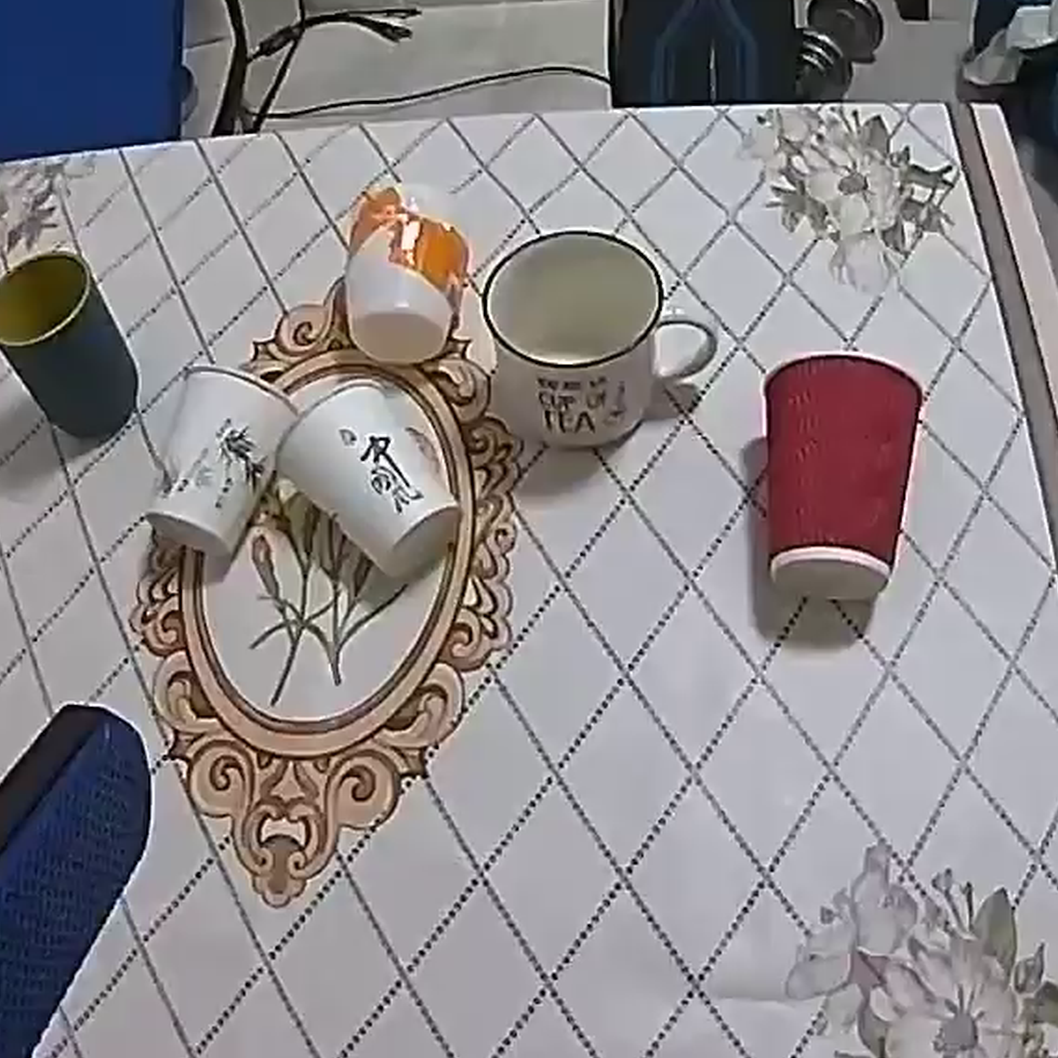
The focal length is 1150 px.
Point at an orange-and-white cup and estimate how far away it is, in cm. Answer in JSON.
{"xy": [409, 253], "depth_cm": 65.3}
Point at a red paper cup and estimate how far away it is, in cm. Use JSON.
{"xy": [843, 421], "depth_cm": 57.1}
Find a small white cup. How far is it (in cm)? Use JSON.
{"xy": [235, 428], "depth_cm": 59.2}
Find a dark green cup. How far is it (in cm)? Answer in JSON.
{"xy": [49, 320], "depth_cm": 62.2}
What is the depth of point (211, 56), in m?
1.356
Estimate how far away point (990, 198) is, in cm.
76.6
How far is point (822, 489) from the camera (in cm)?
55.8
